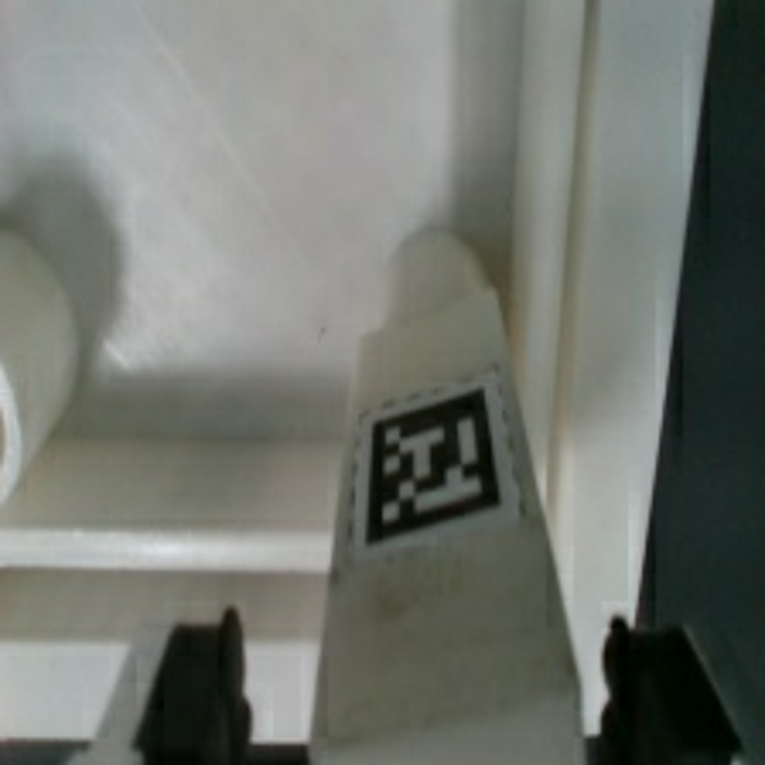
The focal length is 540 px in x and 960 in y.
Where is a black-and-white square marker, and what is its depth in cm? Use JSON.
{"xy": [432, 462], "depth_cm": 8.8}
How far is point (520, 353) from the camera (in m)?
0.124
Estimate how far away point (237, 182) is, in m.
0.140
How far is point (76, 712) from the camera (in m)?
0.155
